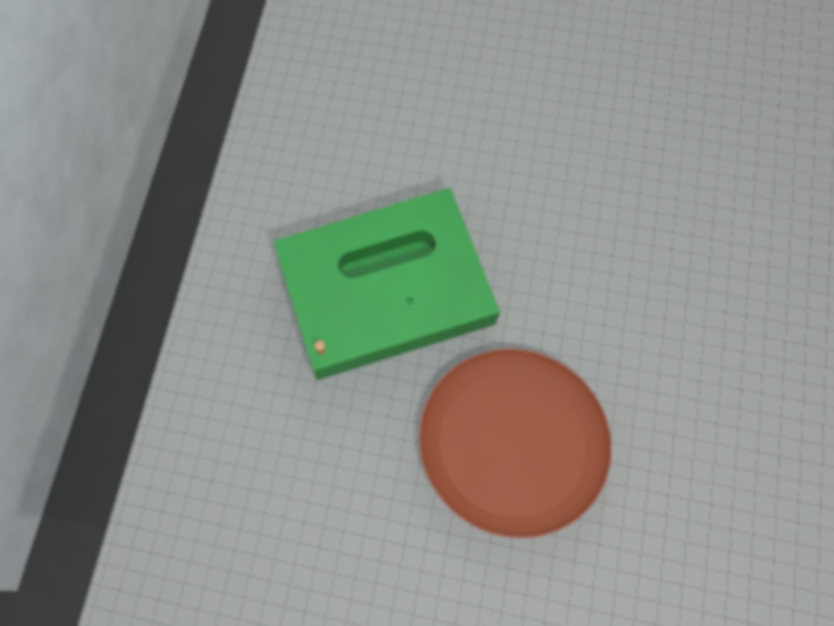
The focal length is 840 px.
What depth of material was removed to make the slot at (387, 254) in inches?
1 inch
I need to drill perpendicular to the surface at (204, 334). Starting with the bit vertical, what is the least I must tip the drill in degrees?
0 deg
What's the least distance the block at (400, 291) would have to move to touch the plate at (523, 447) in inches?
1 inch
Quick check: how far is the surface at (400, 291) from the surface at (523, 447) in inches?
6 inches
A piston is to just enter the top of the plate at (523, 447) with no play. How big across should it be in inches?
6 inches
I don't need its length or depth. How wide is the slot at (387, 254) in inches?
1 inch
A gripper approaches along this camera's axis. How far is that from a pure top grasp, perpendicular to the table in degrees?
20 deg
